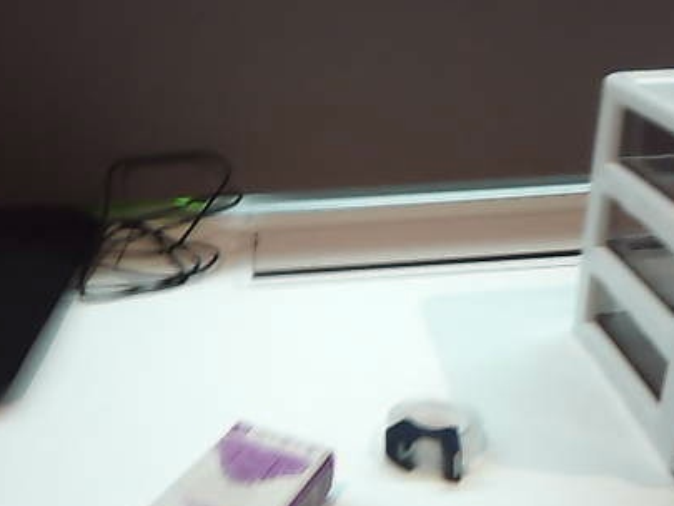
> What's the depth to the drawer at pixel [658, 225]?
35.5 centimetres.
